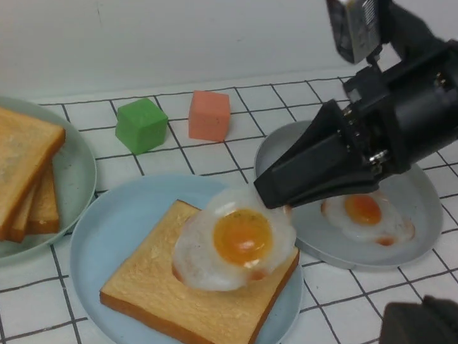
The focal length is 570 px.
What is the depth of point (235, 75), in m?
0.653
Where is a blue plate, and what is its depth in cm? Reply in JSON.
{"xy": [120, 217], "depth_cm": 48.9}
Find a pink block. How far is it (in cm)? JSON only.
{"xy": [210, 110], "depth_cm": 55.9}
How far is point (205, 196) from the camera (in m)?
0.515
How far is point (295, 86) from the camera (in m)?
0.674
